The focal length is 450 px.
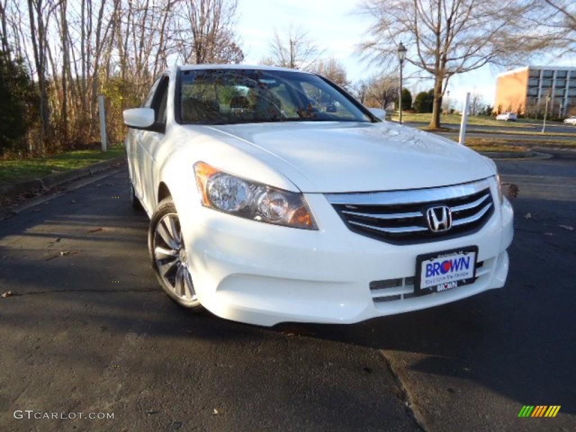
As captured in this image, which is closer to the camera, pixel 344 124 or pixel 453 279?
pixel 453 279

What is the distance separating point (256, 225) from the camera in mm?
2039

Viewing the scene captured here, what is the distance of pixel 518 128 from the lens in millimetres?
37938

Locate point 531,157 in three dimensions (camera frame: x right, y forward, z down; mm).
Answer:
(6997, 13039, -1671)

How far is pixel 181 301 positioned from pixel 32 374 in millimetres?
816

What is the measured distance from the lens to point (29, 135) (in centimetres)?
1196

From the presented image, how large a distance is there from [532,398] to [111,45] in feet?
57.0

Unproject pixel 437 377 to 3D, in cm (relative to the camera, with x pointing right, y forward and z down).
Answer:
(71, 217, 77)

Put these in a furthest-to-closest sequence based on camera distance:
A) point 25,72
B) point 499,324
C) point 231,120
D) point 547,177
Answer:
point 25,72 → point 547,177 → point 231,120 → point 499,324

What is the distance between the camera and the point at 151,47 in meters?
19.0

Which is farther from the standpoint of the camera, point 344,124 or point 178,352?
point 344,124

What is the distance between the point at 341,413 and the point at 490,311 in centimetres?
143

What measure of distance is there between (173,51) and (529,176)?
50.6 ft

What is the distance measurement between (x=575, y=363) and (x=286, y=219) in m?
1.64

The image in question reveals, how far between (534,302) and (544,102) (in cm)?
8968

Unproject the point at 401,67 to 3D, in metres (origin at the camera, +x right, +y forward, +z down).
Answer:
(5.03, 20.08, -6.57)

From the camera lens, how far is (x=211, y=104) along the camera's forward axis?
3340 millimetres

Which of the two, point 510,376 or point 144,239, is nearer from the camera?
point 510,376

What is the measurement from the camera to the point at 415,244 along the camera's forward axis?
6.82 ft

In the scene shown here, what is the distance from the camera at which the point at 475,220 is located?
7.60 feet

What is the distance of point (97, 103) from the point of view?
1555 centimetres

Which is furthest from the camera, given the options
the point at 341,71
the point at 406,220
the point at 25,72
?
the point at 341,71

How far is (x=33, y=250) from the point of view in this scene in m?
3.94
